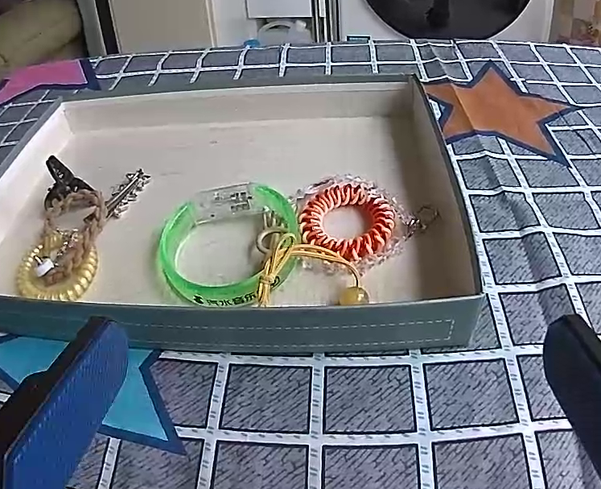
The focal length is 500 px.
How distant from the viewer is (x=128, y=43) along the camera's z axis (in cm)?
110.3

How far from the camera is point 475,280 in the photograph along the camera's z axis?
207 millimetres

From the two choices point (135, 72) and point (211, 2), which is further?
point (211, 2)

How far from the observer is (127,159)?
0.348m

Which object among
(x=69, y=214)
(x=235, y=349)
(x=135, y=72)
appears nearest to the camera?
(x=235, y=349)

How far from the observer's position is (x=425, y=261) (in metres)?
0.255

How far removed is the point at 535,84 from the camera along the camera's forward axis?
39.4 centimetres

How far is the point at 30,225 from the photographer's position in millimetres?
302

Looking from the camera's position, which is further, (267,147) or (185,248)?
(267,147)

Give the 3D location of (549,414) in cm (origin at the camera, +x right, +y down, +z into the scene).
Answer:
(10.4, 7.6, 18.6)

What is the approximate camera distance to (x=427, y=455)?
7.19 inches

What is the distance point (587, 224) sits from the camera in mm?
266

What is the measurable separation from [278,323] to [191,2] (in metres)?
1.012

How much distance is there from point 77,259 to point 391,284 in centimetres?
17.1

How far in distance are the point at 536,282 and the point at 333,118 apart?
0.199 m

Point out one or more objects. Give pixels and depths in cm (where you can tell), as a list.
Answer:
- orange coil bracelet (347,226)
- yellow coil band (58,275)
- green bangle (227,246)
- shallow grey-green tray (203,327): 21.1 cm
- braided tan band (70,218)

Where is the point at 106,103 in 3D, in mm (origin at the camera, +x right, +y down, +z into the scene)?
(-159, -110, 368)

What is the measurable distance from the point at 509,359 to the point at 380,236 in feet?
0.304
